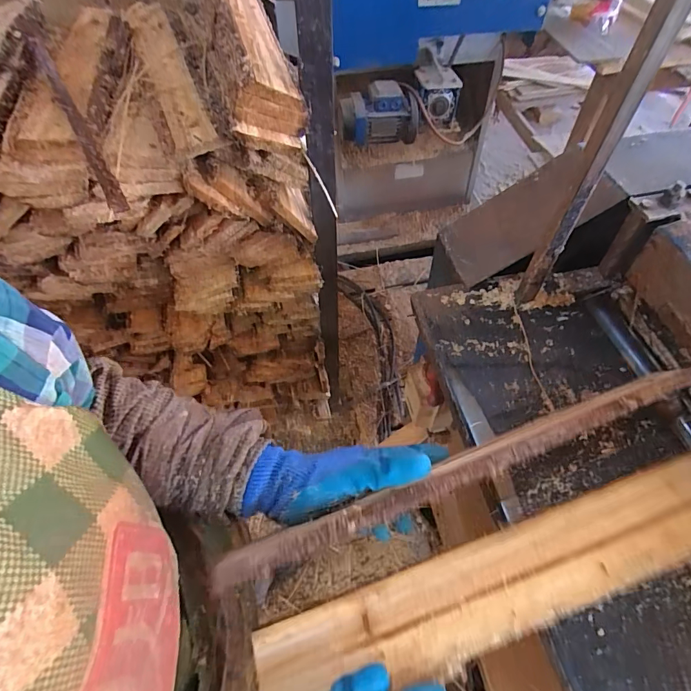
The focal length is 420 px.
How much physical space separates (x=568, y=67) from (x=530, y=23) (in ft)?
3.72

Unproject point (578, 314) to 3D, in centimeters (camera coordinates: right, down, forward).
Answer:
(32.4, -4.5, 54.6)

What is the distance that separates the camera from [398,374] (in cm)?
143.5

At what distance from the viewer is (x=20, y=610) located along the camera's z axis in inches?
6.78

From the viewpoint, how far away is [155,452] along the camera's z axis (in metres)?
0.37

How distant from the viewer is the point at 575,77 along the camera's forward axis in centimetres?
179.7

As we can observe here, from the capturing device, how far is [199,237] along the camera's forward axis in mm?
600

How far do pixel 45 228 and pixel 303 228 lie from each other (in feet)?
1.02

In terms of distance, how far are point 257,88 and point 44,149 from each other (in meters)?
0.24

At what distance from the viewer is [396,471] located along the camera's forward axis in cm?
36.3

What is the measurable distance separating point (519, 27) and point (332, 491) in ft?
4.45

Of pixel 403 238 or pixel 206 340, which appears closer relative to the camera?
pixel 206 340

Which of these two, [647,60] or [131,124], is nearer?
[647,60]

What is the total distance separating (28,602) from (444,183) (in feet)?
5.79

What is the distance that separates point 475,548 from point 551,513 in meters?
0.09

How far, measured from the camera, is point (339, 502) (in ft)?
1.24

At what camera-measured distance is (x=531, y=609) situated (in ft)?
1.14

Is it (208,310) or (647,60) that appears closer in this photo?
(647,60)

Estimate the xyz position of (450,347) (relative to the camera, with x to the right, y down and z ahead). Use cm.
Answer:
(13.8, 0.0, 52.6)

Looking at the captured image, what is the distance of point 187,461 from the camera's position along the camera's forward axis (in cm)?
37.0

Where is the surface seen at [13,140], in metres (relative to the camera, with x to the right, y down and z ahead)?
(-0.350, -0.221, 0.463)

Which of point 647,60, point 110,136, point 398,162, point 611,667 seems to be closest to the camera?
point 647,60

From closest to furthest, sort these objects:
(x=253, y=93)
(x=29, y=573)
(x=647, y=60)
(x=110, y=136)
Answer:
(x=29, y=573) < (x=647, y=60) < (x=253, y=93) < (x=110, y=136)
